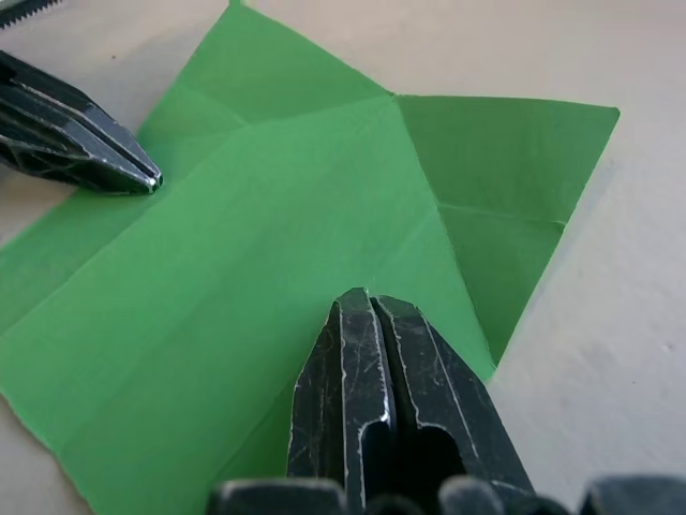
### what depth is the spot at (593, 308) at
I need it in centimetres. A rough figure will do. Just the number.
10

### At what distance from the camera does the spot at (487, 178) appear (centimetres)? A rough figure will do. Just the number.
12

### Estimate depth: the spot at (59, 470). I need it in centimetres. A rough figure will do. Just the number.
9

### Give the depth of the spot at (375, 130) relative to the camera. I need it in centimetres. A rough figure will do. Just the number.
13

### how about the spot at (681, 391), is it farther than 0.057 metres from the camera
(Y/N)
Y.

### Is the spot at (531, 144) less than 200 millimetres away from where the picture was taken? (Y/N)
Y.

